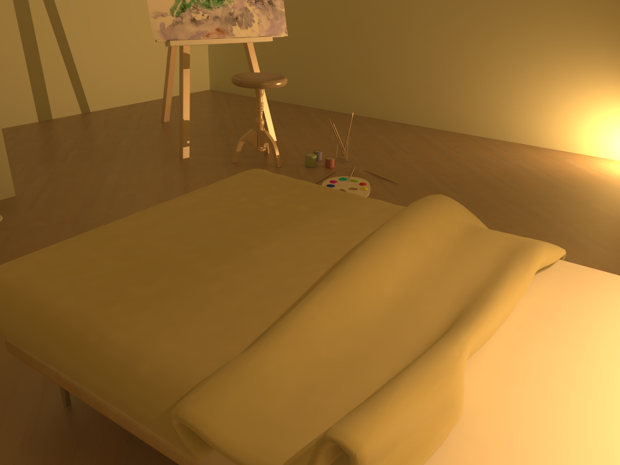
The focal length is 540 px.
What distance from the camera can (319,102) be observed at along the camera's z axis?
16.9 feet

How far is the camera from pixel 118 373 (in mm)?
1041

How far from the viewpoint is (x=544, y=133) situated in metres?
4.13

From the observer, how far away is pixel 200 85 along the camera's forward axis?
5.74m

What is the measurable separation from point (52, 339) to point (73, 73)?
3958 mm

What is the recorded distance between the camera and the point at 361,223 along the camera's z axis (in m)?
1.66

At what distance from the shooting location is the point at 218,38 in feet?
11.6

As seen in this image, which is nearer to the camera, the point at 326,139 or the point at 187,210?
the point at 187,210

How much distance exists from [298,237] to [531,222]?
172 centimetres

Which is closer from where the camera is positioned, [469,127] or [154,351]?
[154,351]

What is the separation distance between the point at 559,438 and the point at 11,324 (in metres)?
1.15

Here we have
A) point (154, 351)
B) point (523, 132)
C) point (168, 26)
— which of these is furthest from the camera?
point (523, 132)

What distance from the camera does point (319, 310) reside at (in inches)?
44.0

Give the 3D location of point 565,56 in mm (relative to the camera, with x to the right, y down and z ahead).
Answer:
(1845, -1268, 3872)

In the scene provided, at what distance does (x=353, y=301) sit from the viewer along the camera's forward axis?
119 centimetres

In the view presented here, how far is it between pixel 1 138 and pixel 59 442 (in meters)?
1.95

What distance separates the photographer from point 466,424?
96 cm

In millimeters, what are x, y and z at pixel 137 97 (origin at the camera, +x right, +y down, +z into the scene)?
(-1639, -1278, 5092)

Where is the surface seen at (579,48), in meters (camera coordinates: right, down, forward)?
(1.91, -1.31, 3.81)

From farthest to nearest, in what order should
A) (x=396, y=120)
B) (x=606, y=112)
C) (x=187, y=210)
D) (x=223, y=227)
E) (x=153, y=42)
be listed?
(x=153, y=42)
(x=396, y=120)
(x=606, y=112)
(x=187, y=210)
(x=223, y=227)

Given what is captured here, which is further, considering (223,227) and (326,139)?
(326,139)

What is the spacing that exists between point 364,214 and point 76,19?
3.78m

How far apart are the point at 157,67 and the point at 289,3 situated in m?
1.40
